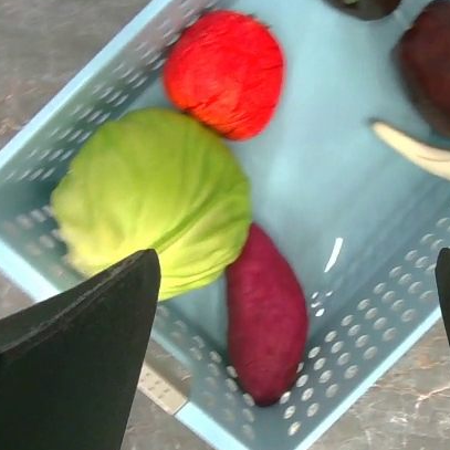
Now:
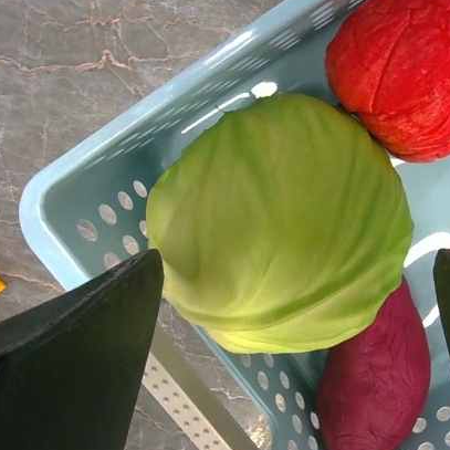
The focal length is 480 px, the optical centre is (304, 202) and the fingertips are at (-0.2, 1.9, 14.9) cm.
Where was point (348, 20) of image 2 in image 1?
[169, 54]
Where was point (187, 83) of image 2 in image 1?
[58, 106]
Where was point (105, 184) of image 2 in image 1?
[21, 203]
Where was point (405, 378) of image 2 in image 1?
[283, 303]
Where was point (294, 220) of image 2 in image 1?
[151, 175]
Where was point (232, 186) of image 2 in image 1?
[106, 164]
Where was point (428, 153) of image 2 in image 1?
[242, 126]
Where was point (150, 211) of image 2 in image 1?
[55, 201]
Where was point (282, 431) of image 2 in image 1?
[200, 372]
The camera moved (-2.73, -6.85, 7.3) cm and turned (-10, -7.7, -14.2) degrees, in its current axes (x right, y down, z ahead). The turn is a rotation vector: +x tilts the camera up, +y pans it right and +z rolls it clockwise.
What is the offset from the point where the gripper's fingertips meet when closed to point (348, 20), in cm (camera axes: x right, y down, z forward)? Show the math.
In image 1: (169, 54)
Lens distortion: small
With the camera's turn undone = (169, 54) rotated by (10, 7.7, 14.2) degrees = (281, -61)
Shift in y = -61 - 20 = -81 px
Pixels from centre = -61 - 202 = -263 px
Depth = (focal length * move down - pixels from centre * move ahead) / shift = (480 * (-6.85) - (-263) * 7.3) / (-81) = (-3288 - (-1919.9)) / (-81) = -1368.1 / (-81) = 16.9 cm
Right of the camera = (x - centre x) * depth / focal length = (348 - 304) * 16.9 / 480 = 1.5 cm
Down from the camera = (y - centre y) * depth / focal length = (20 - 202) * 16.9 / 480 = -6.4 cm
From the fingertips = (right, down, depth) - fingertips = (1.5, -6.4, 16.9) - (-0.2, 1.9, 14.9) = (1.7, -8.3, 2.0) cm
Between the fingers? no
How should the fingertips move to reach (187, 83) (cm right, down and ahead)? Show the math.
In image 1: (58, 106)
Lens distortion: small
With the camera's turn undone = (58, 106) rotated by (10, 7.7, 14.2) degrees = (163, -28)
Shift in y = -28 - 83 = -111 px
Pixels from centre = -28 - 202 = -230 px
Depth = (focal length * move down - pixels from centre * move ahead) / shift = (480 * (-6.85) - (-230) * 7.3) / (-111) = (-3288 - (-1679)) / (-111) = -1609 / (-111) = 14.5 cm
Right of the camera = (x - centre x) * depth / focal length = (187 - 304) * 14.5 / 480 = -3.5 cm
Down from the camera = (y - centre y) * depth / focal length = (83 - 202) * 14.5 / 480 = -3.6 cm
From the fingertips = (right, down, depth) - fingertips = (-3.5, -3.6, 14.5) - (-0.2, 1.9, 14.9) = (-3.3, -5.5, -0.4) cm
Between the fingers? no
